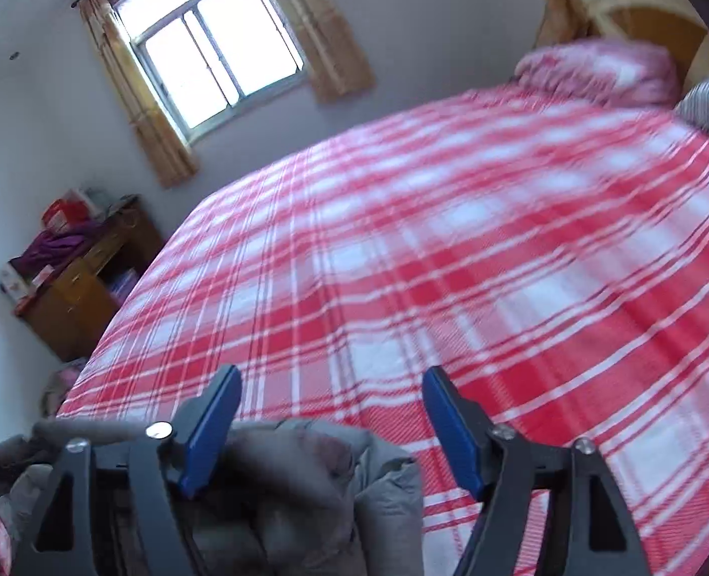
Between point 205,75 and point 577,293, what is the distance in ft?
7.61

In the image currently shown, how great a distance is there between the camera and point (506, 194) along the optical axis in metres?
0.38

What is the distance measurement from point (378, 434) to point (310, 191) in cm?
59.3

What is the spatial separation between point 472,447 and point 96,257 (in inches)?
80.58

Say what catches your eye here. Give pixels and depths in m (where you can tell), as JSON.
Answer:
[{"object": "pink quilt", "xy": [599, 72]}, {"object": "plaid sheet", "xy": [438, 248], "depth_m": 0.344}]

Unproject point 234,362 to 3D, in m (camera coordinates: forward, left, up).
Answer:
(0.319, 0.133, -0.083)

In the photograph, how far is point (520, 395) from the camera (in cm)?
18.4

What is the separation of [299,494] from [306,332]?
0.22 metres

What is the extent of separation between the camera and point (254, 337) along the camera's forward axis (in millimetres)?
343

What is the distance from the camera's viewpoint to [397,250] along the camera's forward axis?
1.221ft

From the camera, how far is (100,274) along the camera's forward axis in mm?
1548

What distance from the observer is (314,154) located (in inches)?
40.34

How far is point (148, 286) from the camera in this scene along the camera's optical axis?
0.66 meters

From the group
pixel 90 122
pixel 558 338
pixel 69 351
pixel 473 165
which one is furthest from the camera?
pixel 90 122

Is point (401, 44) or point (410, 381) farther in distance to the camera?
point (401, 44)

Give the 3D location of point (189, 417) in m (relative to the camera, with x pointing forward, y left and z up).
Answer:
(0.077, 0.049, -0.039)

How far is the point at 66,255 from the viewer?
1.14 meters

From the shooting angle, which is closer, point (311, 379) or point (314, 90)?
point (311, 379)
